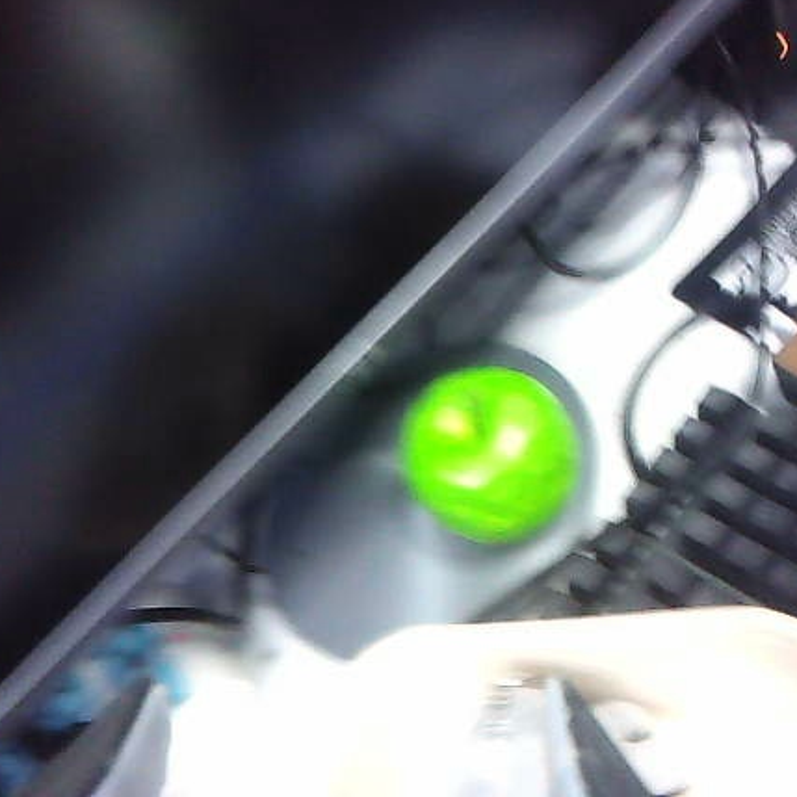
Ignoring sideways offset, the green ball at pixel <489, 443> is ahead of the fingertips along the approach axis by 0.24 m.
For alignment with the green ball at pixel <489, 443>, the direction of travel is right.
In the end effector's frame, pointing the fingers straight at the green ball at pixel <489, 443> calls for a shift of 0.03 m to the right and 0.14 m down.
